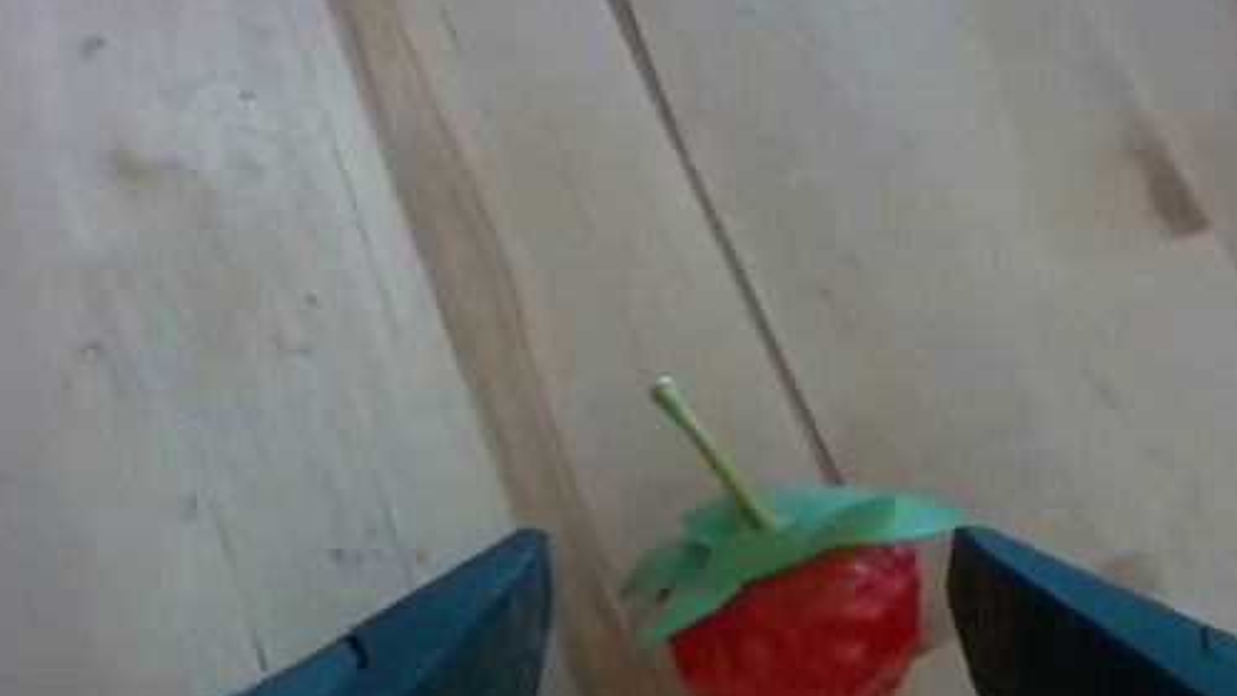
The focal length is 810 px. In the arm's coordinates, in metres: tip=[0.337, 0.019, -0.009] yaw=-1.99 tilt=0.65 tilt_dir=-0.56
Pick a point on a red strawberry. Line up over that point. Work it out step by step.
Red strawberry: pixel (801, 644)
Going straight down, the gripper lands at: (763, 576)
Offset right in the image ≈ 0.001 m
Offset up in the image ≈ -0.010 m
Image right, in the arm's axes = (cos(yaw), sin(yaw)) = (cos(-1.99), sin(-1.99)) = (-0.407, -0.913)
Image up, in the arm's axes = (-sin(yaw), cos(yaw)) = (0.913, -0.407)
Move = offset right * image right + offset up * image up = 0.001 * (-0.407, -0.913) + (-0.010) * (0.913, -0.407) = (-0.010, 0.003) m
New position = tip + move = (0.337, 0.019) + (-0.010, 0.003) = (0.327, 0.022) m
Distance to move = sqrt((-0.010)^2 + 0.003^2) = 0.010 m
Lined up already (within 0.02 m)? 0.010 < 0.02, so yes
